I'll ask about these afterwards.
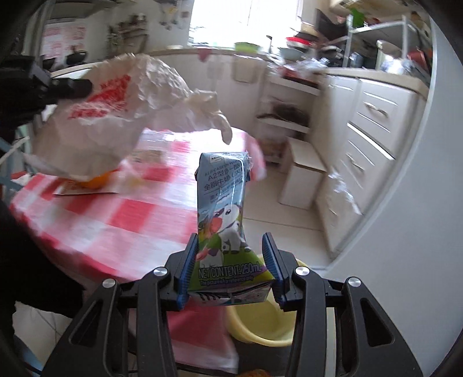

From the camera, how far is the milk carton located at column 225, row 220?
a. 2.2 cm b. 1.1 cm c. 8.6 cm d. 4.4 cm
c
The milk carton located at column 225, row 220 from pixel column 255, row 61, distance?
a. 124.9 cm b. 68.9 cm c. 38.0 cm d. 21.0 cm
a
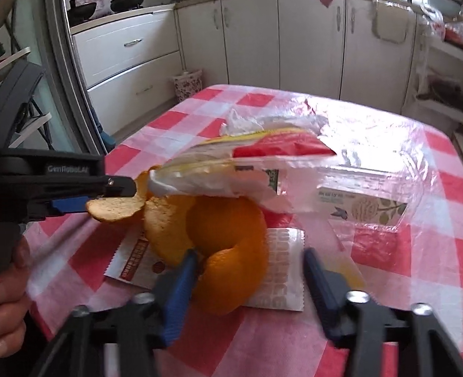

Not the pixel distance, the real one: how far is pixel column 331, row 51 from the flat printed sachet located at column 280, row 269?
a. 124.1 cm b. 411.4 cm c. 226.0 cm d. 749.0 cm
a
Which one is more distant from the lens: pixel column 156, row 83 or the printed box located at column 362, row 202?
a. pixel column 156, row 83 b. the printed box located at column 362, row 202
a
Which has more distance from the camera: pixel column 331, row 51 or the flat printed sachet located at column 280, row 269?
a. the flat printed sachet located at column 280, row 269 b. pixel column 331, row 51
b
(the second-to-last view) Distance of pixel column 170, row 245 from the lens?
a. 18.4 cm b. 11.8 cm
a
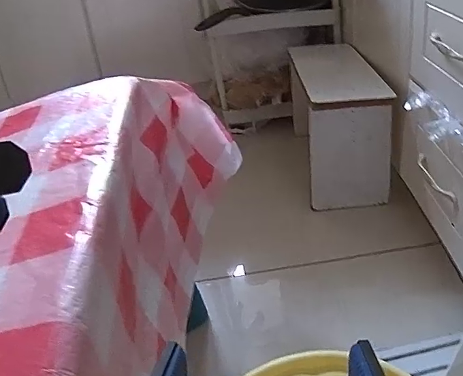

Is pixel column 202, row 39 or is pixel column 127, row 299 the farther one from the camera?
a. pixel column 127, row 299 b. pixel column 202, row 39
b
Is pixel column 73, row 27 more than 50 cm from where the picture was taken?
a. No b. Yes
b
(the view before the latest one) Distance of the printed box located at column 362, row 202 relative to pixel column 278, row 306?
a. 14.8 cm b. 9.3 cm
b
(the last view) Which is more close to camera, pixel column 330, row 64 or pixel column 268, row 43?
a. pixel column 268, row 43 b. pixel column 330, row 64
b
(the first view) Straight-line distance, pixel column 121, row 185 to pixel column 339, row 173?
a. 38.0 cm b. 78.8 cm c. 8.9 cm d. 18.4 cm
b
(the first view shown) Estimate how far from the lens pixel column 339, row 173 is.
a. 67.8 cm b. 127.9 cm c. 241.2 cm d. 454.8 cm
a
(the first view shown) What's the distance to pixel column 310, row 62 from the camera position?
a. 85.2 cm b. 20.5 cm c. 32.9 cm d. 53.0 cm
a
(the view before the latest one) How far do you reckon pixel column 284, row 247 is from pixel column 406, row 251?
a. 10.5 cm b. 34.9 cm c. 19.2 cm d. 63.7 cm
a
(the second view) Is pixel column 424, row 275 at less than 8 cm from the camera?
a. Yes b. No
b
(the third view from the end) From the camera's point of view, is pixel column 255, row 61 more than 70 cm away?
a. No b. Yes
b
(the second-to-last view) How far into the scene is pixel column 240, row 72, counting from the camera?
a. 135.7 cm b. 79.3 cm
a
